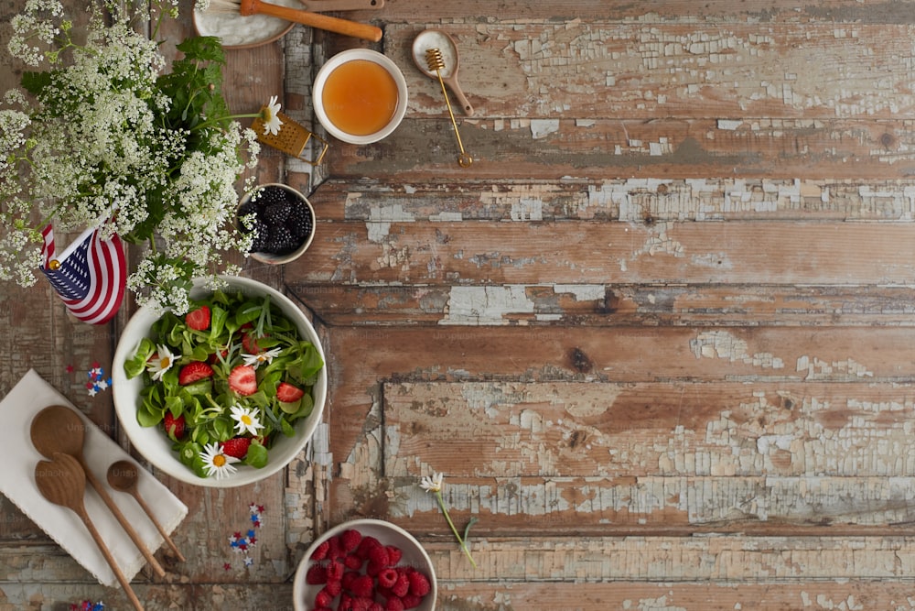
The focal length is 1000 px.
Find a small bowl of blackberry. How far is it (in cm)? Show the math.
Pixel: (277, 223)
Edge pixels: (263, 184), (291, 260)
Size in the image = √((291 - 263)² + (260 - 184)²) = 81 px
Real size ≈ 7.9 cm
Distance = focal length · real size / size in the image = 1000 · 7.9 / 81 = 97.5 cm
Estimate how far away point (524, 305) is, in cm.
103.7
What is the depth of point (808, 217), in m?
1.041
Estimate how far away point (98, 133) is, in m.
0.768
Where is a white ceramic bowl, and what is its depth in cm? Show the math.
Pixel: (156, 434)
Edge pixels: (115, 403), (326, 388)
Size in the image = √((326 - 115)² + (403 - 388)²) = 212 px
Real size ≈ 19.9 cm
Distance = focal length · real size / size in the image = 1000 · 19.9 / 212 = 93.9 cm
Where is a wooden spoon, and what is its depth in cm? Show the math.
Pixel: (71, 443)
Edge pixels: (42, 410), (163, 575)
Size in the image = √((163 - 42)² + (575 - 410)²) = 205 px
Real size ≈ 20.5 cm
Distance = focal length · real size / size in the image = 1000 · 20.5 / 205 = 100.0 cm
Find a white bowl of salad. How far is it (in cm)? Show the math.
Pixel: (221, 385)
Edge pixels: (117, 416), (322, 354)
Size in the image = √((322 - 117)² + (416 - 354)²) = 214 px
Real size ≈ 20.5 cm
Distance = focal length · real size / size in the image = 1000 · 20.5 / 214 = 95.8 cm
